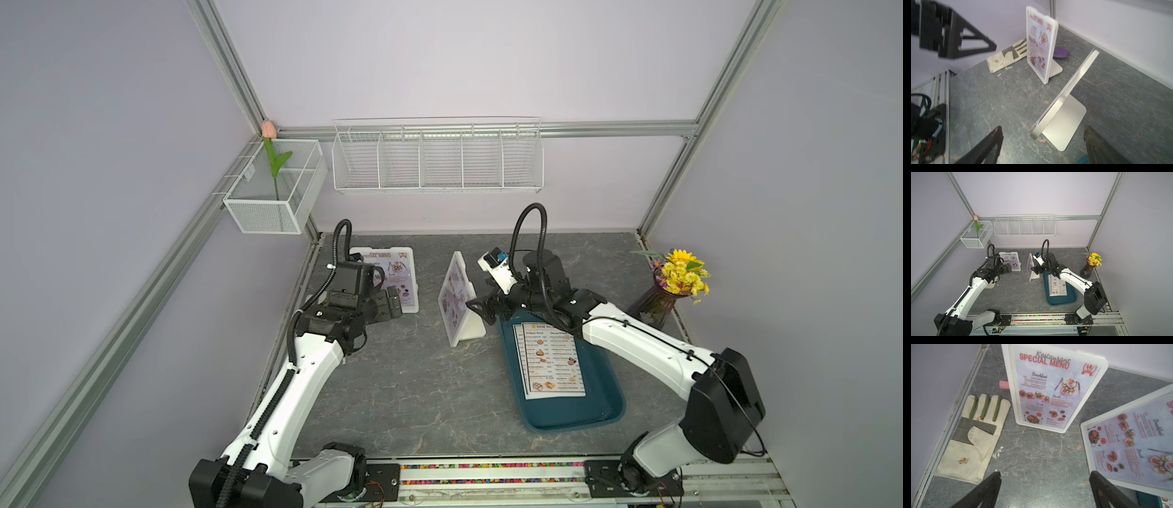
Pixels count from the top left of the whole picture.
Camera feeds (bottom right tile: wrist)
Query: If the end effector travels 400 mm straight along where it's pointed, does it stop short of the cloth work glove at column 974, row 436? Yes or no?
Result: no
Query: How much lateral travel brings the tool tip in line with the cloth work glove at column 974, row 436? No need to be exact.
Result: left 213 mm
